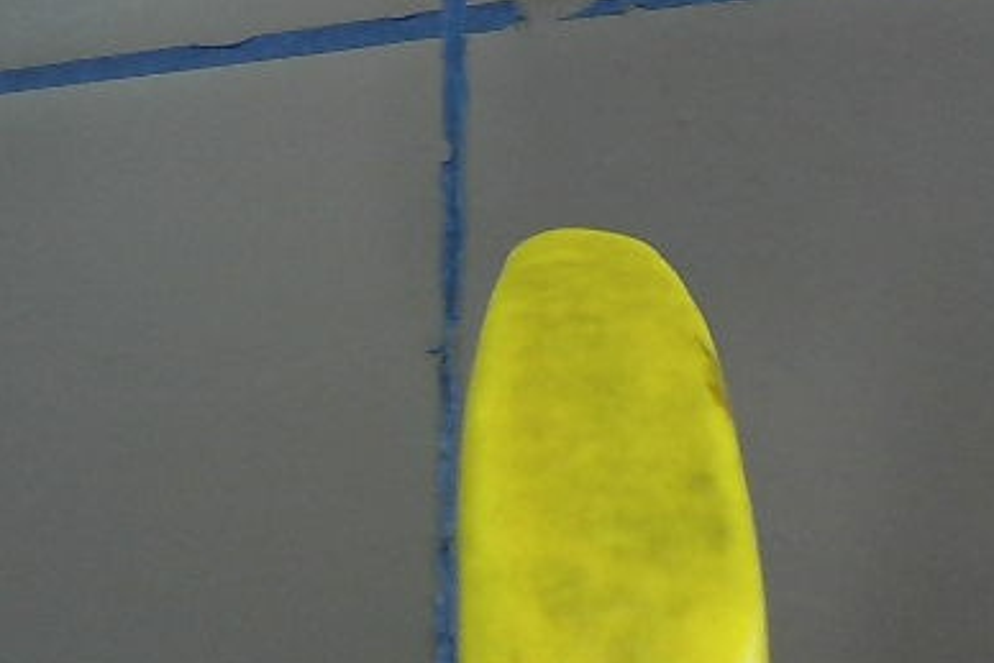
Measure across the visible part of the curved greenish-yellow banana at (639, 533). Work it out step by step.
True size ≈ 3.4 cm
Opposite edges: (462, 533), (754, 533)
Size in pixels = 754 - 462 = 292 px
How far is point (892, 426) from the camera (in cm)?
32.9
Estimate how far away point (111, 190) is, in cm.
46.4
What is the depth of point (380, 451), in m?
0.397
